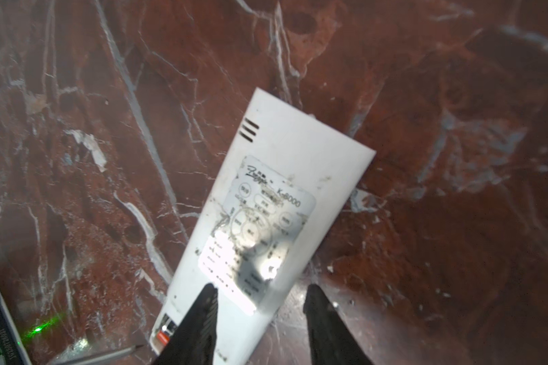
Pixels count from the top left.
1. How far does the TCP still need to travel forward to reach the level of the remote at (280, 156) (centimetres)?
2.2 centimetres
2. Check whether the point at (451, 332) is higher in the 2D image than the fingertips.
no
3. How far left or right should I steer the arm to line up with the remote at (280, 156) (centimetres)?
1.0 centimetres to the right
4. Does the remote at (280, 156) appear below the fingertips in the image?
no
